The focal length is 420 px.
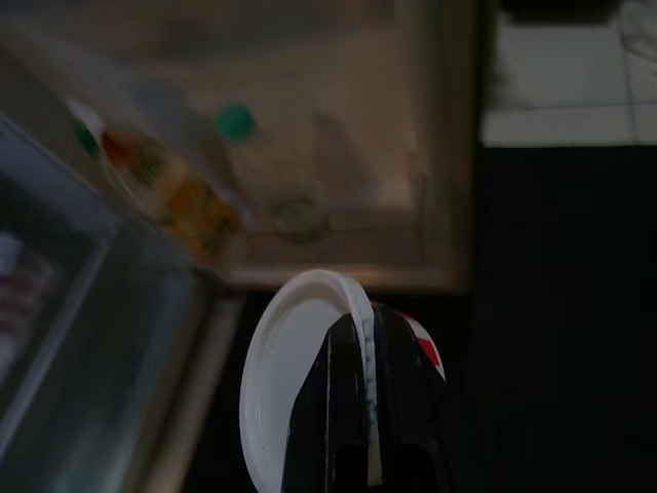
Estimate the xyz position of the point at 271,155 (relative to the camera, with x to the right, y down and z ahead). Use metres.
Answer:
(-0.051, -0.074, 0.357)

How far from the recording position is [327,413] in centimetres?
7.3

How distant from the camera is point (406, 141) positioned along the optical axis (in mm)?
355

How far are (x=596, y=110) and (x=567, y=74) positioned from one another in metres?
0.12

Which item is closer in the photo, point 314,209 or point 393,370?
point 393,370

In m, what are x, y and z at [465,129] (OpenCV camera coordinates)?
(0.103, -0.085, 0.313)

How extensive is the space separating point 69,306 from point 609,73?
3.632ft

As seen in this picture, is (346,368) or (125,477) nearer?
(346,368)

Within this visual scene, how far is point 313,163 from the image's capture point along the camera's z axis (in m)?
0.39

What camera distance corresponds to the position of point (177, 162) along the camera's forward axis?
0.40m

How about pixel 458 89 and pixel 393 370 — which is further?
pixel 458 89

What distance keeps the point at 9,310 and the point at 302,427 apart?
2.213 feet

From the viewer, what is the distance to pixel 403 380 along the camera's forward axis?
0.251 feet

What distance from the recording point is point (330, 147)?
14.60 inches

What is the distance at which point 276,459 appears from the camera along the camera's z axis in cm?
13.1

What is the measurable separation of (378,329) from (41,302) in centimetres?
67.5

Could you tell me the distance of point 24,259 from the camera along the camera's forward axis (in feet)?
1.95

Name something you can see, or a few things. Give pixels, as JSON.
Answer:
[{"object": "round white lid", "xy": [293, 380]}]
